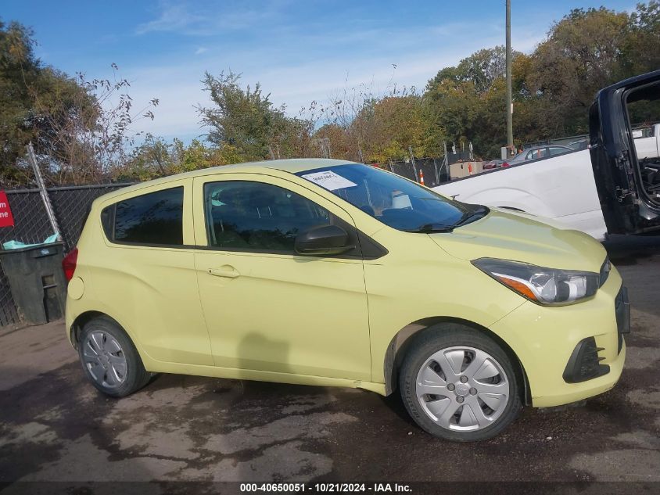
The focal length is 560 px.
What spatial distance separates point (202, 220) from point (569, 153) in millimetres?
4847

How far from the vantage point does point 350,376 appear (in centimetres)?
353

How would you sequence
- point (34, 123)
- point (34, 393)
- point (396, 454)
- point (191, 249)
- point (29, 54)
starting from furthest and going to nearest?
point (29, 54) → point (34, 123) → point (34, 393) → point (191, 249) → point (396, 454)

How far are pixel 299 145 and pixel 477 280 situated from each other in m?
11.3

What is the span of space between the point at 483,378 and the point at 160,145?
39.1 feet

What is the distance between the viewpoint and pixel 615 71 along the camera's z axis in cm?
3876

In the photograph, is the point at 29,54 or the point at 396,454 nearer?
the point at 396,454

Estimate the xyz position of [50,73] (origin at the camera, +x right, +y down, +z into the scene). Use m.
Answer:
(-9.99, -6.20, 20.15)

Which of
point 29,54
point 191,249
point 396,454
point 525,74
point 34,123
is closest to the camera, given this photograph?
point 396,454

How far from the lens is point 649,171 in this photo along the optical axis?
22.2 ft

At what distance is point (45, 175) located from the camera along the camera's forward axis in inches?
421

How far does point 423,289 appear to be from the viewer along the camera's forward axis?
321 cm

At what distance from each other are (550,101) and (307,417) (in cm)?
4785

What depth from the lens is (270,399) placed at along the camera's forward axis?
4.27 metres

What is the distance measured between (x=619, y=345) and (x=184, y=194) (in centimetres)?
305

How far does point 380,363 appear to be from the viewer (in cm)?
341

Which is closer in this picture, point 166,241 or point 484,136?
point 166,241

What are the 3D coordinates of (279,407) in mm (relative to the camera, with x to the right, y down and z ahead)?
(-368, 1168, 4109)

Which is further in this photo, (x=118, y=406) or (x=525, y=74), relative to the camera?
(x=525, y=74)

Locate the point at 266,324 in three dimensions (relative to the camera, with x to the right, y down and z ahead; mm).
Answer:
(-422, 513, 3738)

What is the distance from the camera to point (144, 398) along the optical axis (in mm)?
4600

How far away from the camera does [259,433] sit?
12.3 feet

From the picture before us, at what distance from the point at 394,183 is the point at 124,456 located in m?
2.73
